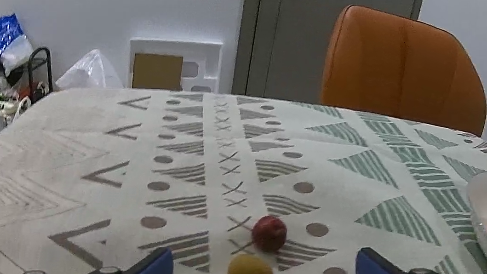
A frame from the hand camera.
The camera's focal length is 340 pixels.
### what's the real distance the orange chair at column 401, row 72 to the dark red fruit at column 269, row 234
67.1 centimetres

### How wide does the dark red fruit at column 269, row 234 measure?
2.4 centimetres

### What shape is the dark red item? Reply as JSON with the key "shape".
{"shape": "round"}

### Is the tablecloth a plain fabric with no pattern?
No, it's patterned.

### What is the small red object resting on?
The cloth-covered table.

### Please compare the orange chair at column 401, row 72 and the dark red fruit at column 269, row 234 and say which is nearer to the camera.
the dark red fruit

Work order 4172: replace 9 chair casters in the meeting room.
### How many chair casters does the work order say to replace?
The work order says to replace 9 chair casters.

